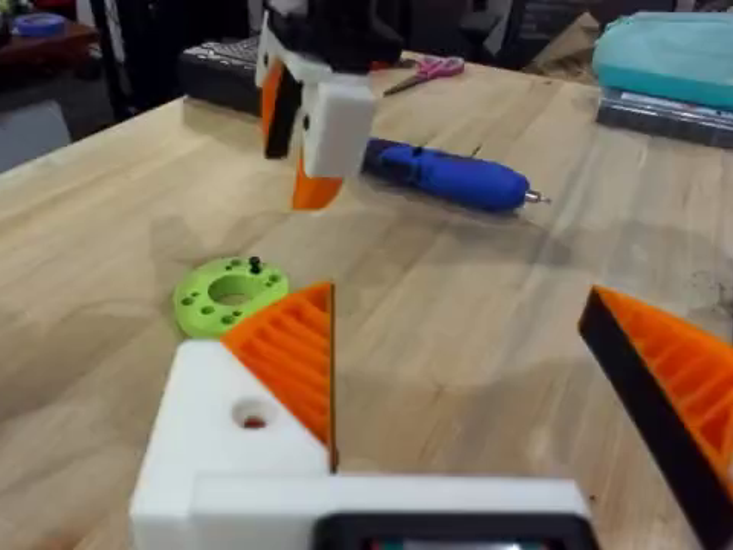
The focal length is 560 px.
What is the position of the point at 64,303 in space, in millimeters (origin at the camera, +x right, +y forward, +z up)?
(-238, 422, -22)

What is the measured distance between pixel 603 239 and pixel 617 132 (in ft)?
0.91

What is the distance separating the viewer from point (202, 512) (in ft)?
0.32

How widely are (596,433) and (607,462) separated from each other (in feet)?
0.07

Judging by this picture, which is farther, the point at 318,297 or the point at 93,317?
the point at 93,317

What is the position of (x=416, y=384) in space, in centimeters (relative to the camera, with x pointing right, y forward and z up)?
(3.3, 38.2, -7.5)

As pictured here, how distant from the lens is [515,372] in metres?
0.40

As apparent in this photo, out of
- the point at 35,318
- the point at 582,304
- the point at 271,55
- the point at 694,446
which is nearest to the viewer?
the point at 694,446

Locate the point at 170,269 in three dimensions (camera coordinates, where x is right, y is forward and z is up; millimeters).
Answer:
(-168, 465, 5)

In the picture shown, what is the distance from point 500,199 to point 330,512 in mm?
481

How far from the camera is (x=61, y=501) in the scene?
294 mm

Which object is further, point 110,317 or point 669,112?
point 669,112

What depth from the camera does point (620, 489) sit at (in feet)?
1.08

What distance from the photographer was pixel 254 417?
0.14 m

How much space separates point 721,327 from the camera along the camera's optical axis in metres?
0.45

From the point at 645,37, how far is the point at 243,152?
20.99 inches

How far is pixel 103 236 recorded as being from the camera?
49.8cm

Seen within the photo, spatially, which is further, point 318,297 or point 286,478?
point 318,297

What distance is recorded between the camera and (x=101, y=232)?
0.50 m

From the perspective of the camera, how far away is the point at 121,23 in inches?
80.54

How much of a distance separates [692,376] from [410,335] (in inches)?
10.14

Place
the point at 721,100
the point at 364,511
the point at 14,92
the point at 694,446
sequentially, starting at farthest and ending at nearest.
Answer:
the point at 14,92 > the point at 721,100 > the point at 694,446 > the point at 364,511

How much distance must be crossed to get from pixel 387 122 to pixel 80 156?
383mm
